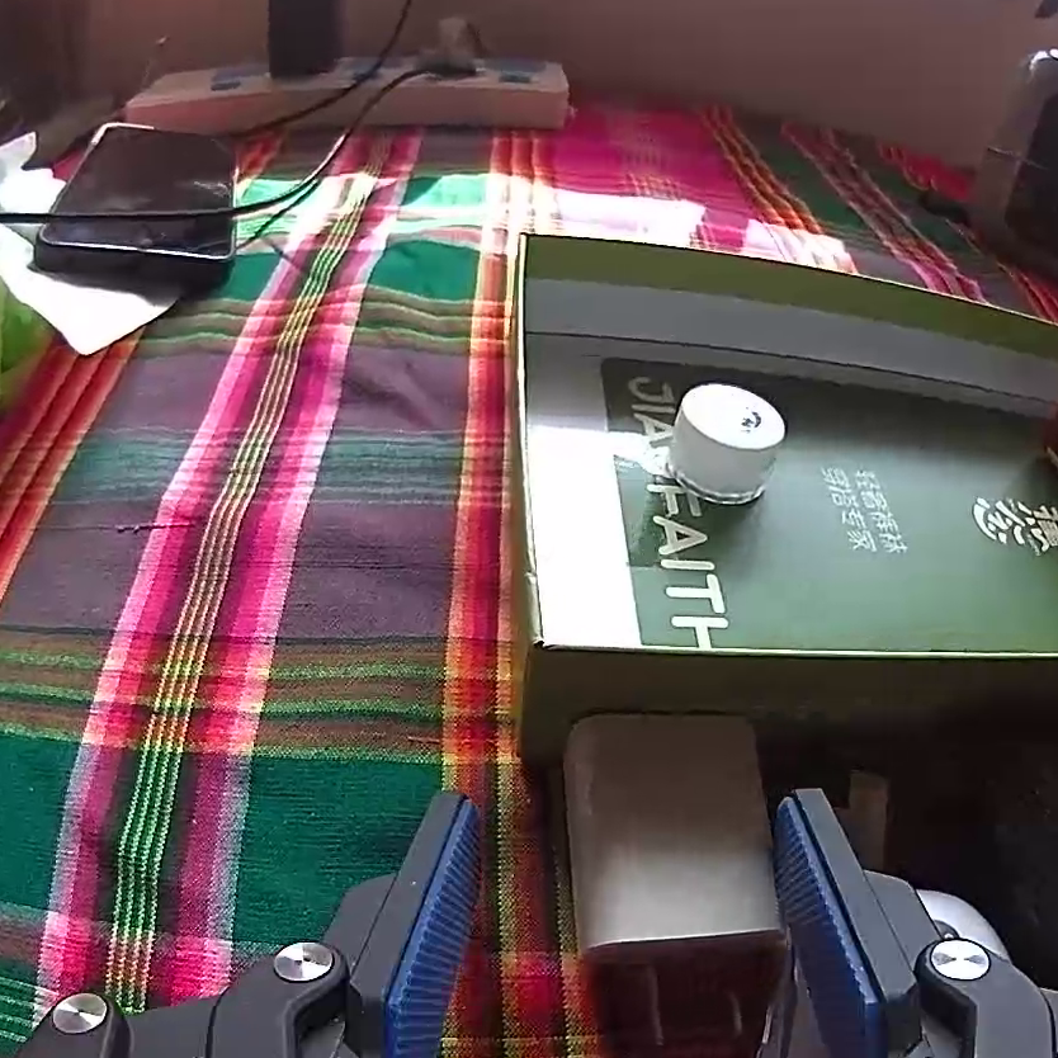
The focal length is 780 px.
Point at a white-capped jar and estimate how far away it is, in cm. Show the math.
Position in the image: (727, 443)
Edges: (673, 429), (776, 458)
Span in pixels = sqrt((776 - 673)^2 + (458 - 429)^2) = 107 px
True span ≈ 2.7 cm
Distance from the camera = focal length * true span / span in pixels = 780 * 2.7 / 107 = 19.7 cm
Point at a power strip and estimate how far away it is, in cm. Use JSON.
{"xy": [359, 98], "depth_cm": 34.1}
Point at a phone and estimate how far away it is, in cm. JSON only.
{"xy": [143, 199], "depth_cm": 22.8}
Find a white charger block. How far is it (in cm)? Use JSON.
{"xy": [670, 846], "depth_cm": 12.1}
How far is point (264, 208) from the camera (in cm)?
25.6
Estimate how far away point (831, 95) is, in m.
0.471
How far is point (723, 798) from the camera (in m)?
0.128
